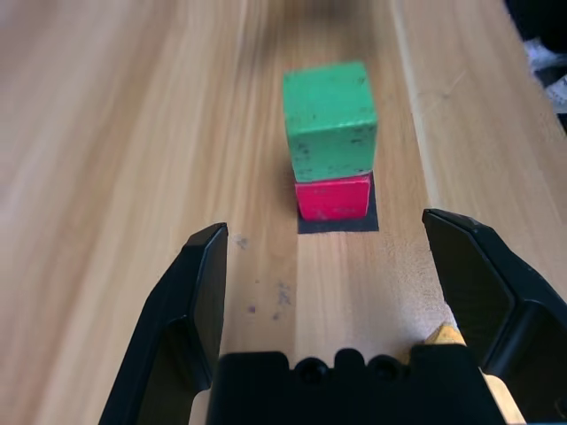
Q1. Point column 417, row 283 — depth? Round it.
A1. Approximately 19 cm.

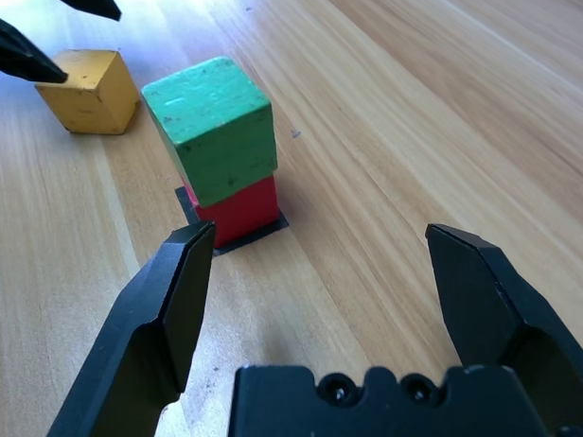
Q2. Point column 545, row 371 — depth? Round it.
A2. Approximately 8 cm.

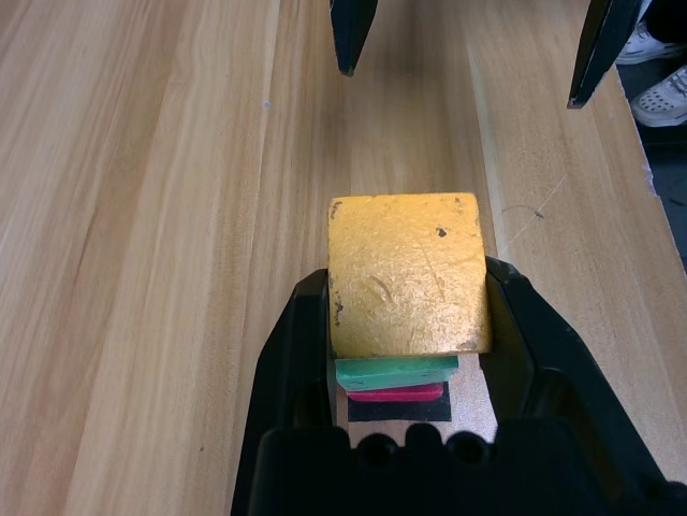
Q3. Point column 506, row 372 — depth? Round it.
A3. Approximately 9 cm.

